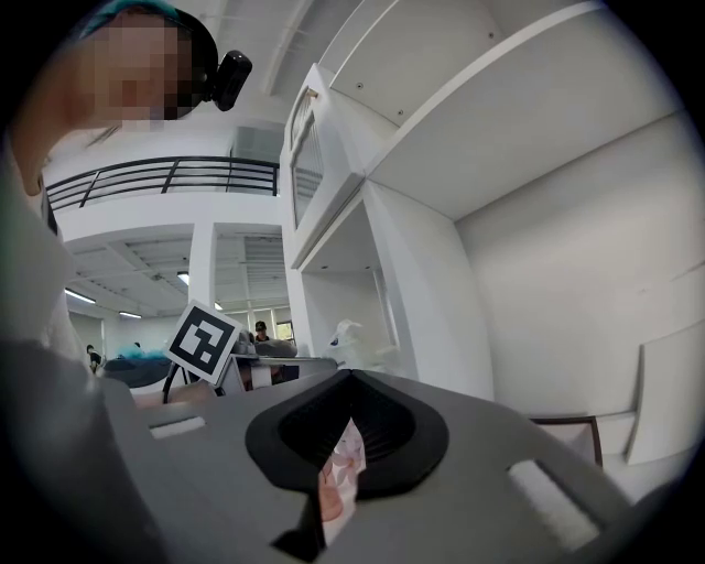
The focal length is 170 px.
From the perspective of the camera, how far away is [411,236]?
0.18 metres

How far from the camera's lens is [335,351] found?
0.22 meters

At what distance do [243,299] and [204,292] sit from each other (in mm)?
3182

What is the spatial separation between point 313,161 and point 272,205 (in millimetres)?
1995

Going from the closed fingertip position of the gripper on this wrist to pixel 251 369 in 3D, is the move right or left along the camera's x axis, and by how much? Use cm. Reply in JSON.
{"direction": "left", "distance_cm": 9.5}

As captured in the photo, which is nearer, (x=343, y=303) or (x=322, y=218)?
(x=322, y=218)

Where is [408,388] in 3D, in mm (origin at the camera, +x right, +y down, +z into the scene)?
(30, 57, 80)

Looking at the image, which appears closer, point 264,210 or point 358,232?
point 358,232

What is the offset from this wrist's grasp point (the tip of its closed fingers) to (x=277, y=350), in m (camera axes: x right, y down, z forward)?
(-0.413, 0.319, 0.725)

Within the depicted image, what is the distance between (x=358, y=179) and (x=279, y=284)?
4224 mm

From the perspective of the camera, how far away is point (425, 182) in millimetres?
184

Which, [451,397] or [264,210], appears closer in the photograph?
[451,397]

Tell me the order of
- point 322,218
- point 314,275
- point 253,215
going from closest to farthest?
1. point 322,218
2. point 314,275
3. point 253,215

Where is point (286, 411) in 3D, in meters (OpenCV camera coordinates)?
(-0.028, 0.053, 0.056)

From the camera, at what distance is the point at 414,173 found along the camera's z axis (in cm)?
16.8

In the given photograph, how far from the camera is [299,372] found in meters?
0.17

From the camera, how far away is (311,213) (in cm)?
26.4

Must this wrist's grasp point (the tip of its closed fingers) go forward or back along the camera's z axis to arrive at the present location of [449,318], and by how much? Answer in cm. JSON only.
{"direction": "forward", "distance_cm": 7.2}

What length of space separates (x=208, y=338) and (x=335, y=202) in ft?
0.69

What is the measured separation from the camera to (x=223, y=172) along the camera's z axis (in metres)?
1.82

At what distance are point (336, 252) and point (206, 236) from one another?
6.116ft

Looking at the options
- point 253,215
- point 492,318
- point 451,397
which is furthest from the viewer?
point 253,215

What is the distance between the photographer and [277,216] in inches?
73.12

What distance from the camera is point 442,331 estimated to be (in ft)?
0.53

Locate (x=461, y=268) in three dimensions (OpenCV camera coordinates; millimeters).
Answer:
(173, -24, 242)

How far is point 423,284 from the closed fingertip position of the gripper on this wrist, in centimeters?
11.1

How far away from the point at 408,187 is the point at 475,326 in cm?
22.5
